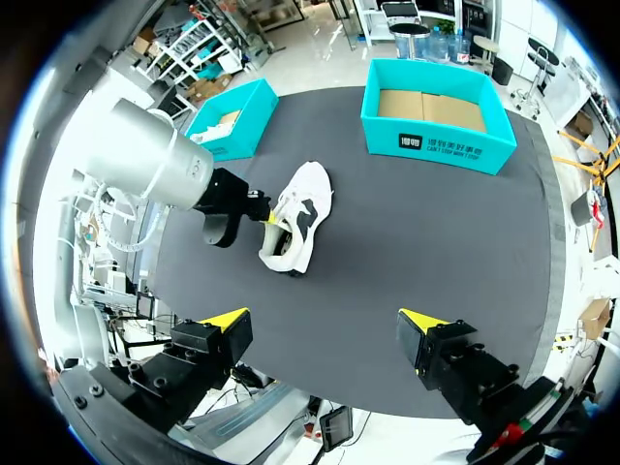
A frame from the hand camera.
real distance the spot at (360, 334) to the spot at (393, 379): 14.3 centimeters
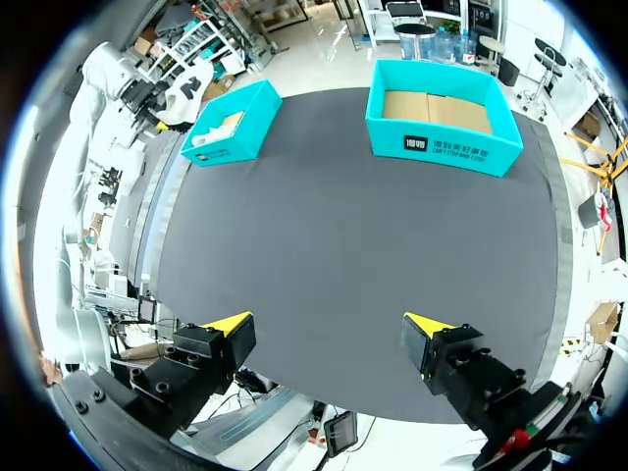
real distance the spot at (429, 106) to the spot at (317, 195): 45.7 centimeters
